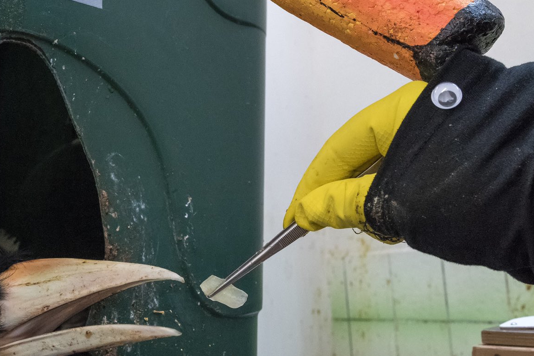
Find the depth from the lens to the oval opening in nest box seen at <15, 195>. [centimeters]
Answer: 64.9
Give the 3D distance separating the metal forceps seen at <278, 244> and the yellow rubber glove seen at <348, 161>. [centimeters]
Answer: 8.1
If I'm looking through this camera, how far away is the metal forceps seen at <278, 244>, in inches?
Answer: 20.5
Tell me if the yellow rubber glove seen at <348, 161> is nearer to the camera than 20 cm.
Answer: No
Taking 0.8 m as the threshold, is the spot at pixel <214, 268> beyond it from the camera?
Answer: No
